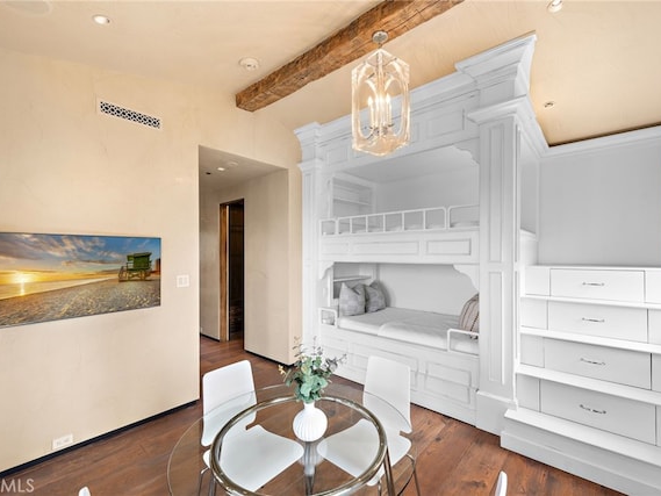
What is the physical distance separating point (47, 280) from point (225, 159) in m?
1.94

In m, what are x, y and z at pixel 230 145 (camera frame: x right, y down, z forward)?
(-1.06, -1.09, 3.22)

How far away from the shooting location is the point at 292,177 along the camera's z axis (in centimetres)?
386

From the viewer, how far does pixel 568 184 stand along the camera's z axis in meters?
3.35

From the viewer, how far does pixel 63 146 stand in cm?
224

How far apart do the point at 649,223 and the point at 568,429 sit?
2412 mm

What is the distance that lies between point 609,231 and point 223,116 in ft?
14.2

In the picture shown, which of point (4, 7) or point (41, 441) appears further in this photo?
point (41, 441)

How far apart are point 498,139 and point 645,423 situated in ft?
7.05

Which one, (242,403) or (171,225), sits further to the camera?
(171,225)

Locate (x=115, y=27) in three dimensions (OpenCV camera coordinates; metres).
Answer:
(-1.41, -1.45, 2.02)

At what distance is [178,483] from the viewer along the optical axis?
1.36m

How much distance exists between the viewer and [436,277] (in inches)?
151

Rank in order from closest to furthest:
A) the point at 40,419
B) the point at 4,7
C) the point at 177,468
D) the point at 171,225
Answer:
the point at 177,468
the point at 4,7
the point at 40,419
the point at 171,225

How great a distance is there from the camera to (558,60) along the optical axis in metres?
2.17

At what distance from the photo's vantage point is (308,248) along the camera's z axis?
383 centimetres

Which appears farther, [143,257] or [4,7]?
[143,257]

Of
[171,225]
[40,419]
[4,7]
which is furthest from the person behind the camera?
[171,225]

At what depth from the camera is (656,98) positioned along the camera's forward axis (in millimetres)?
2443

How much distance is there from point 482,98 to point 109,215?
124 inches

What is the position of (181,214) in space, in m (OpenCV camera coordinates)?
(-1.40, -0.32, 2.88)

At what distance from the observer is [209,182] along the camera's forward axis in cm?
453

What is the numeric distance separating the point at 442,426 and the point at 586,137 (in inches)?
134
